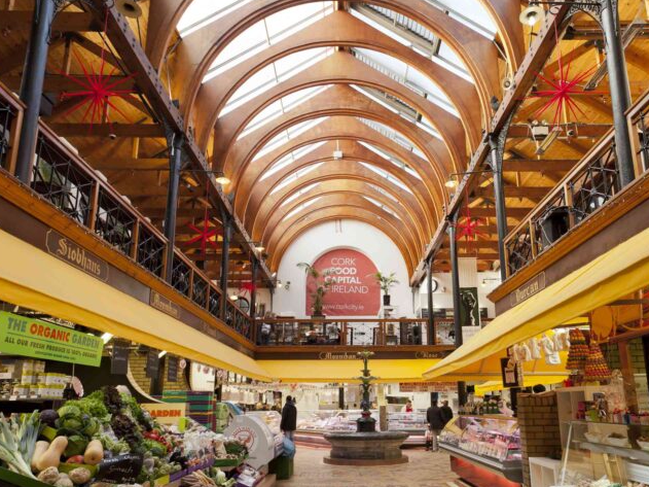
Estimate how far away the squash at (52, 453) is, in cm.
293.2
